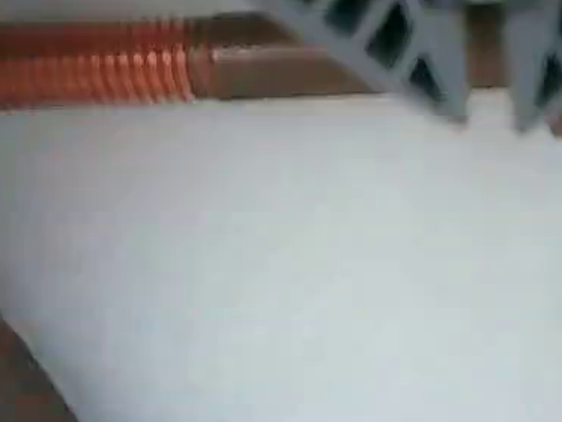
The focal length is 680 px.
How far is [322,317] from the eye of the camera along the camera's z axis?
147 millimetres

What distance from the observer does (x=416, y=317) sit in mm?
146

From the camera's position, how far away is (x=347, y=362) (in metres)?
0.147

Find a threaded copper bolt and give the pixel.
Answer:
(175,63)

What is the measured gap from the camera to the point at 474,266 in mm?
146
